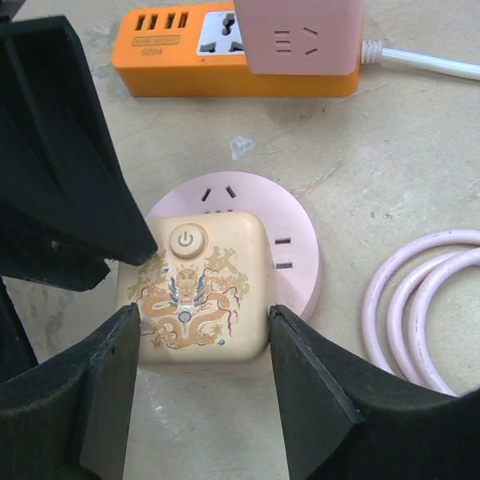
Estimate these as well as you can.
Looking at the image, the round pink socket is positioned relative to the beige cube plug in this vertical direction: up.
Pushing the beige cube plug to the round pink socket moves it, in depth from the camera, farther
